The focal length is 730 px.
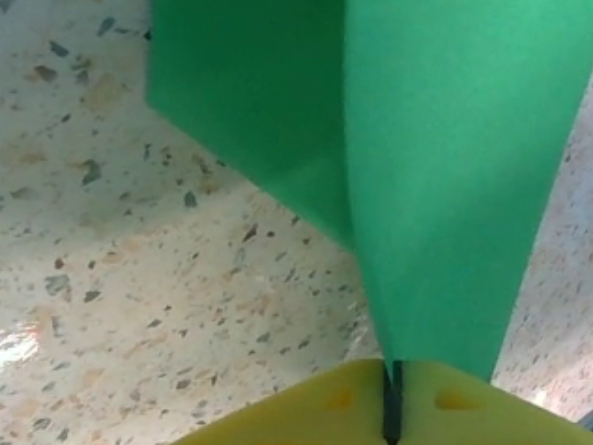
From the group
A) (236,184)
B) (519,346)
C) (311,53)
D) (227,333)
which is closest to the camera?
(311,53)

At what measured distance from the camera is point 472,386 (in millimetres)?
81

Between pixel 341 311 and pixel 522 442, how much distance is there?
0.084 m

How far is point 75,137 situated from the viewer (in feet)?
0.301

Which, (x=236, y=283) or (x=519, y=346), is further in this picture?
(x=519, y=346)

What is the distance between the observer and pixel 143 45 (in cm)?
8.9

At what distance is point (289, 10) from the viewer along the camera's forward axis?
0.251ft

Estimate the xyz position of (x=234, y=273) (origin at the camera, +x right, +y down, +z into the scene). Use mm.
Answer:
(-10, 8, 125)

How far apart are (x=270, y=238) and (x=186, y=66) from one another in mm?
44

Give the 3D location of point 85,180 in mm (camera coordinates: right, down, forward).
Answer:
(-27, -6, 97)

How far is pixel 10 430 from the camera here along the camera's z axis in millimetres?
116

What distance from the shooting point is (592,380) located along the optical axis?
31.2cm

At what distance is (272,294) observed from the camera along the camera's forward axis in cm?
13.5

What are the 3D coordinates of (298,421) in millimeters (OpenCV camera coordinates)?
(0, 20, 76)

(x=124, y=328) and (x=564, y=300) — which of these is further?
(x=564, y=300)

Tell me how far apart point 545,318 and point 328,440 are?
177 mm

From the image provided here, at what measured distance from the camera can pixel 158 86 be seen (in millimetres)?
92

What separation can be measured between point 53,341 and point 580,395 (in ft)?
0.859

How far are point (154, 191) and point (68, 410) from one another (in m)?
0.041

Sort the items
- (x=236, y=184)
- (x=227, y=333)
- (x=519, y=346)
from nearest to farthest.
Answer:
1. (x=236, y=184)
2. (x=227, y=333)
3. (x=519, y=346)

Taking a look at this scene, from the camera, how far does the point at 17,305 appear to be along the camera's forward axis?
4.05 inches

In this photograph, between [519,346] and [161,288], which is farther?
[519,346]

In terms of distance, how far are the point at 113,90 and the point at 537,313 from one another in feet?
0.561
